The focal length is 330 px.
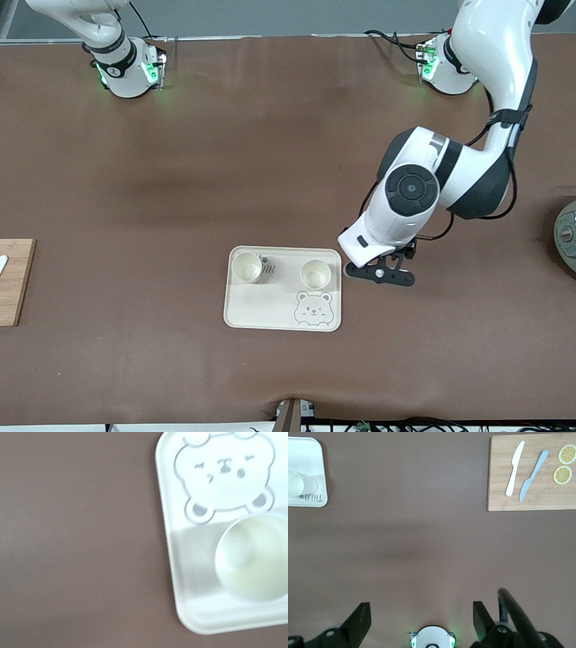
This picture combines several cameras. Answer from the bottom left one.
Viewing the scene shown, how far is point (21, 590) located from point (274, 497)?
291mm

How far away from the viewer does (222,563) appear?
355 millimetres

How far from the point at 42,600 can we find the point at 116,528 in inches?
4.61

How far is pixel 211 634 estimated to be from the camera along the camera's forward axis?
0.364 meters

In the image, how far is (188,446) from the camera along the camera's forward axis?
0.344 meters

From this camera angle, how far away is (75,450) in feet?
1.142

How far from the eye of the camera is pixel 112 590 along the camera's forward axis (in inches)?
14.18

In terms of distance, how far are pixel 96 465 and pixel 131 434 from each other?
0.160 ft

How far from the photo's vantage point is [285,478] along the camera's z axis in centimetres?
34.8

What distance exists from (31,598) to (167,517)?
0.176 metres

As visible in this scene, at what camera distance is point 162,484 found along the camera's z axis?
34.6 cm

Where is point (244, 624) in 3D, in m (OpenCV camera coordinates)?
(0.109, 0.092, 0.357)

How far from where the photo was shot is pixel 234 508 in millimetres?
351

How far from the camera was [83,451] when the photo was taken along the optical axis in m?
0.348

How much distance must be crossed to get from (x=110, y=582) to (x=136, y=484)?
10.9 cm

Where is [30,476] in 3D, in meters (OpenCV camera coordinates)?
(-0.121, -0.067, 0.350)

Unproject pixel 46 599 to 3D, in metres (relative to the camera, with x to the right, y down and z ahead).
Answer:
(-0.109, 0.067, 0.362)

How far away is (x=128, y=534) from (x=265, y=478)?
15.3cm
